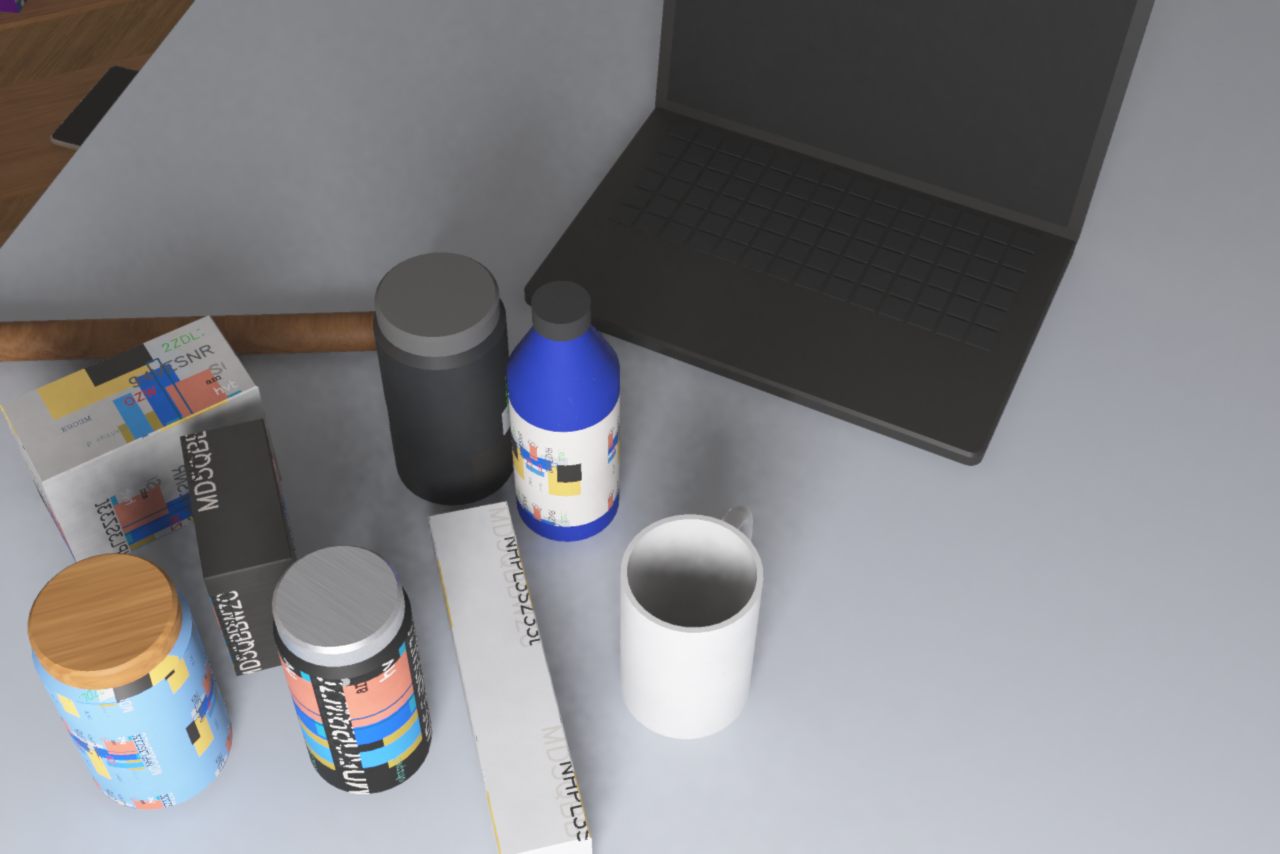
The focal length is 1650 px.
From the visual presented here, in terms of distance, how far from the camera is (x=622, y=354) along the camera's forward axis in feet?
3.378

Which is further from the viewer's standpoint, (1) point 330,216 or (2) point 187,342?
(1) point 330,216

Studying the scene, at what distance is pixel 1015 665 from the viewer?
0.891 meters

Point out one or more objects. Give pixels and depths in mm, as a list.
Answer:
- mug (692, 593): 874 mm
- box (130, 436): 874 mm

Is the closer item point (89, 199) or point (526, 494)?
point (526, 494)

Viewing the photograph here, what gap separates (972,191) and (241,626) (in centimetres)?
55.5

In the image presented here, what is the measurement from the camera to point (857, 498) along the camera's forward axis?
96.1 cm

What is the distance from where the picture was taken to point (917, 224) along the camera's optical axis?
3.570 feet

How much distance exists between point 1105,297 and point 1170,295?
0.043 m

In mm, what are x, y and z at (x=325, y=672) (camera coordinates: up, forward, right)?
(-111, 744, -142)

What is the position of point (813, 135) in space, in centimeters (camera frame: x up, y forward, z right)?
(19.8, 111.8, 11.8)

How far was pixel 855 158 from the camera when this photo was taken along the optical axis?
3.659ft

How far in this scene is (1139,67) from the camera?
1.215m

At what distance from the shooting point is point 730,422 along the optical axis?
996 millimetres

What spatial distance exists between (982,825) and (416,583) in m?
0.331

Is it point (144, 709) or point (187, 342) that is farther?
point (187, 342)

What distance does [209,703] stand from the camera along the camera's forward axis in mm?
804

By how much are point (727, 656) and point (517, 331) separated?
0.315 metres
